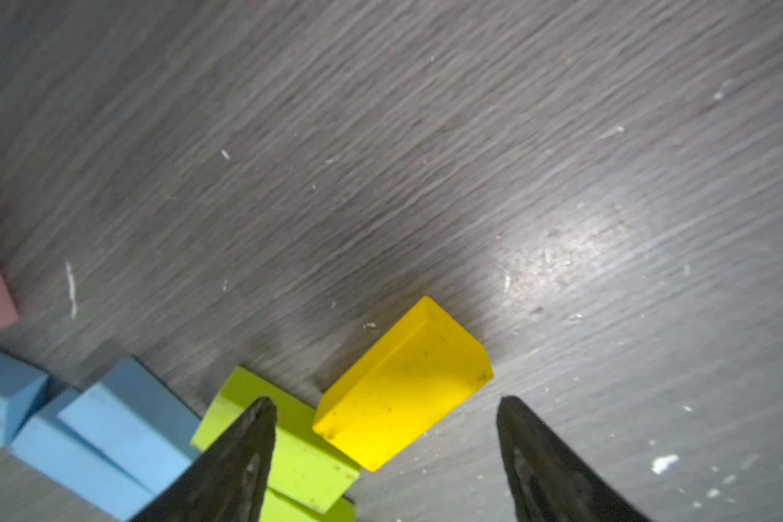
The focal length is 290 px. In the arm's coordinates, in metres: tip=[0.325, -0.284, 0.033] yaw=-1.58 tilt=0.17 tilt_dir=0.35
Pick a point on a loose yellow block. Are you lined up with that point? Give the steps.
Loose yellow block: at (404, 384)
Going straight down, the gripper lands at: (381, 411)
Gap right in the image: about 0.007 m
Gap up in the image: about 0.011 m
Image right, in the arm's axes = (cos(yaw), sin(yaw)) = (cos(-1.58), sin(-1.58)) = (-0.009, -1.000)
Image up, in the arm's axes = (-sin(yaw), cos(yaw)) = (1.000, -0.009)
Move = gap right * image right + gap up * image up = 0.007 * (-0.009, -1.000) + 0.011 * (1.000, -0.009) = (0.011, -0.007) m
Goal = tip + move = (0.325, -0.284) + (0.011, -0.007) = (0.336, -0.291) m
Length of the move = sqrt(0.011^2 + (-0.007)^2) = 0.013 m
Lined up (within 0.02 m)? 0.013 < 0.02, so yes
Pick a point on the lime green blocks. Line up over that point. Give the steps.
Lime green blocks: at (282, 433)
Going straight down, the gripper lands at: (381, 411)
Gap right in the image: about -0.036 m
Gap up in the image: about -0.012 m
Image right, in the arm's axes = (cos(yaw), sin(yaw)) = (cos(-1.58), sin(-1.58)) = (-0.009, -1.000)
Image up, in the arm's axes = (-sin(yaw), cos(yaw)) = (1.000, -0.009)
Move = gap right * image right + gap up * image up = -0.036 * (-0.009, -1.000) + (-0.012) * (1.000, -0.009) = (-0.012, 0.036) m
Goal = tip + move = (0.325, -0.284) + (-0.012, 0.036) = (0.313, -0.248) m
Length of the move = sqrt((-0.012)^2 + 0.036^2) = 0.038 m
Lined up to begin with (within 0.02 m)? 0.038 >= 0.02, so no
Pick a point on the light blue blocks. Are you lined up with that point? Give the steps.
Light blue blocks: at (123, 421)
Going straight down, the gripper lands at: (381, 411)
Gap right in the image: about -0.095 m
Gap up in the image: about -0.010 m
Image right, in the arm's axes = (cos(yaw), sin(yaw)) = (cos(-1.58), sin(-1.58)) = (-0.009, -1.000)
Image up, in the arm's axes = (-sin(yaw), cos(yaw)) = (1.000, -0.009)
Move = gap right * image right + gap up * image up = -0.095 * (-0.009, -1.000) + (-0.010) * (1.000, -0.009) = (-0.009, 0.095) m
Goal = tip + move = (0.325, -0.284) + (-0.009, 0.095) = (0.316, -0.189) m
Length of the move = sqrt((-0.009)^2 + 0.095^2) = 0.095 m
Lined up (within 0.02 m)? 0.095 >= 0.02, so no
